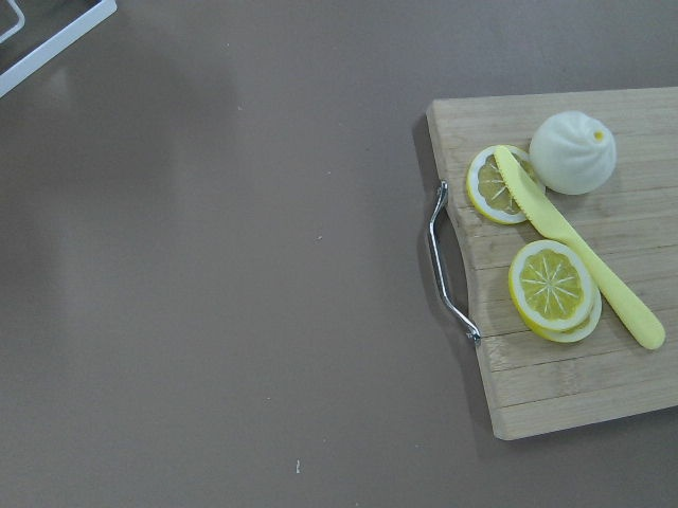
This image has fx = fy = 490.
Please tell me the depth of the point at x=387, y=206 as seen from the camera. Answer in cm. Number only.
34.5
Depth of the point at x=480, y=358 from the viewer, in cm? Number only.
32.1
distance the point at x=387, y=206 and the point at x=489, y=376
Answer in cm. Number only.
13.1
